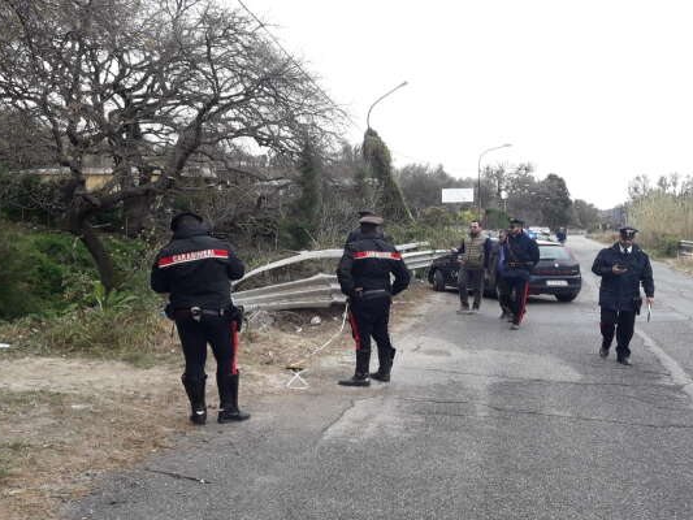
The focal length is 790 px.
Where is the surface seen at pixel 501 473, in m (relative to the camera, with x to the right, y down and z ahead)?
(0.96, 1.33, 5.01)

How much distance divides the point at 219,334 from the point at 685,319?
11372 millimetres

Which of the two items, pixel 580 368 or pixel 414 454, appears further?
pixel 580 368

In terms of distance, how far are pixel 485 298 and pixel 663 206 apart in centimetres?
4323

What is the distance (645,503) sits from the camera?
4543 millimetres

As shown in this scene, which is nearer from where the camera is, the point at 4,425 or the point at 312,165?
the point at 4,425

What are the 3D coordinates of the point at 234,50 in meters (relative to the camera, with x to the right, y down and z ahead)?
(-2.69, -5.05, 18.95)

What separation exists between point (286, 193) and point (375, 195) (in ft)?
8.60

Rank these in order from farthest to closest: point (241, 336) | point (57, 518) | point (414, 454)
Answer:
1. point (241, 336)
2. point (414, 454)
3. point (57, 518)

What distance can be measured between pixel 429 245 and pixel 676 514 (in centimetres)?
1627

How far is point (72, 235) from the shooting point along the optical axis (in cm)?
2444

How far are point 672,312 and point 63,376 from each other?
1261cm

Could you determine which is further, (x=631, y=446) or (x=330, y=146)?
(x=330, y=146)

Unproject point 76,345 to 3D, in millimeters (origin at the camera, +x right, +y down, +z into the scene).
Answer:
(-3023, 952, 8705)

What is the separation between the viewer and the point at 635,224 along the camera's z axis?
6064 cm

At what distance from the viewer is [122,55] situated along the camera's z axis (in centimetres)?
1744

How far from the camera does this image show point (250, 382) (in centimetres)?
764

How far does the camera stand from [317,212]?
22.8m

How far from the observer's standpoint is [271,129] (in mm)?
20172

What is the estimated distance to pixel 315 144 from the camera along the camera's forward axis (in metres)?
20.8

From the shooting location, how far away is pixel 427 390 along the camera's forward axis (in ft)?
24.9

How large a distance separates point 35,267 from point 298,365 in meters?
12.5

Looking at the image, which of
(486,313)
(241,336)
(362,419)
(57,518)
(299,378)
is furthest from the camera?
(486,313)
